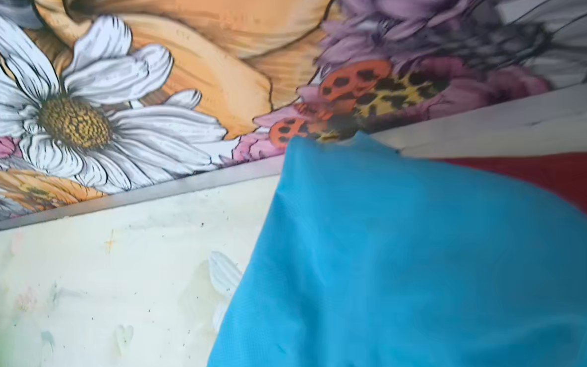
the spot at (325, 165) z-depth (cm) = 18.9
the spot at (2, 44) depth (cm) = 23.7
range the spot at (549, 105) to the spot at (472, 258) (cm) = 18.8
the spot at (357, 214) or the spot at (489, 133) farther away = spot at (489, 133)
